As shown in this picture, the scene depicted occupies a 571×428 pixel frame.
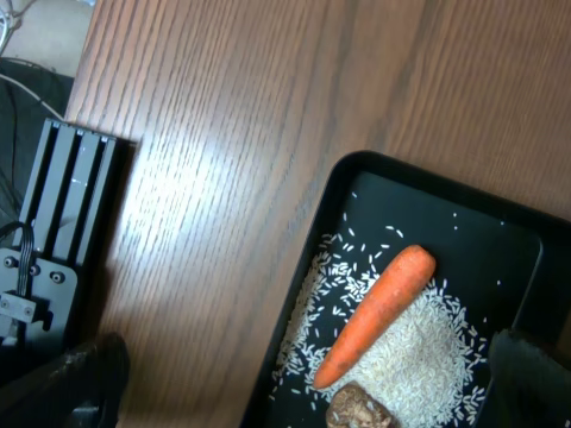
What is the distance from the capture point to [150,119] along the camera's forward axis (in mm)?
313

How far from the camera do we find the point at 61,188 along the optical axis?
291 millimetres

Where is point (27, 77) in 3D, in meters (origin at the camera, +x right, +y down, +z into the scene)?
(-0.717, -0.380, 1.116)

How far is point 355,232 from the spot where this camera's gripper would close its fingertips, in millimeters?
211

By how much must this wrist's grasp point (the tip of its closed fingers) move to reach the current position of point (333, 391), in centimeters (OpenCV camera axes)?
(3.4, 10.8, 20.9)

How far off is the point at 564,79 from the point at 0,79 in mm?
1343

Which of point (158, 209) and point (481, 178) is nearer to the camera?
point (481, 178)

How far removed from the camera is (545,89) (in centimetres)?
28.1

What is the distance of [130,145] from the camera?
31.5cm

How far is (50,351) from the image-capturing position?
291 millimetres

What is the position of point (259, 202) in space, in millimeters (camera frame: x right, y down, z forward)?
(-20, -9, 308)

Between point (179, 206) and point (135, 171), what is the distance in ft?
0.147

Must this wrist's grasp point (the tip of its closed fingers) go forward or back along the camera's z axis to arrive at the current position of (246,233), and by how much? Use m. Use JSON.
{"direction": "forward", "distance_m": 0.215}

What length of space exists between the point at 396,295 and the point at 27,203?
280mm

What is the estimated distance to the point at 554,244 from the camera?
0.902 feet

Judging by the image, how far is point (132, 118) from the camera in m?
0.314

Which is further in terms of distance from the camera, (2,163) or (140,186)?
(2,163)

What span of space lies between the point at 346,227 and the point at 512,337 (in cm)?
21.7

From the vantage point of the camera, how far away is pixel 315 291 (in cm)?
30.5

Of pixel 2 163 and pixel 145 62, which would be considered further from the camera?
pixel 2 163

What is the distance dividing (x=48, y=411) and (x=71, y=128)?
0.268 meters

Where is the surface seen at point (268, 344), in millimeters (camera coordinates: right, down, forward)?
(-14, 106, 314)

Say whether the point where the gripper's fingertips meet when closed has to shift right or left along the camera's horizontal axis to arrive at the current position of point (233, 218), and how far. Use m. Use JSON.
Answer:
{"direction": "left", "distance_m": 0.046}

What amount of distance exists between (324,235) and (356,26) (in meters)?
0.163

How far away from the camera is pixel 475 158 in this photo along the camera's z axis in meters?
0.289
